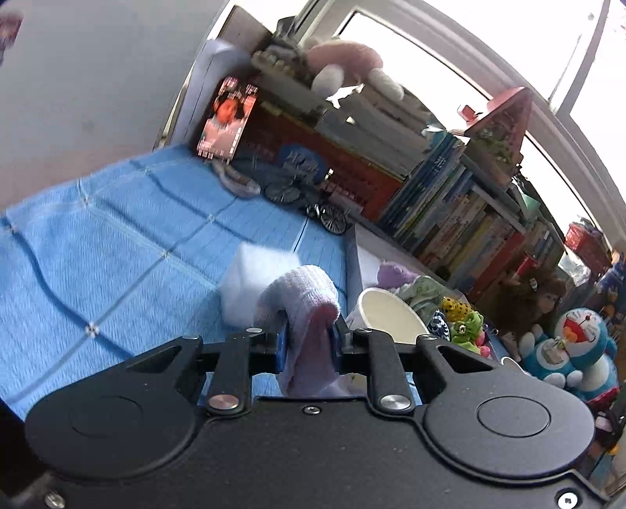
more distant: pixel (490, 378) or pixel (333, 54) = pixel (333, 54)
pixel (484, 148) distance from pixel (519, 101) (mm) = 181
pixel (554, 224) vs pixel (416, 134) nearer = pixel (416, 134)
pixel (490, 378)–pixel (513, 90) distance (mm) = 838
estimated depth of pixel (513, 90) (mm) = 560
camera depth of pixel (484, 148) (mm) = 599
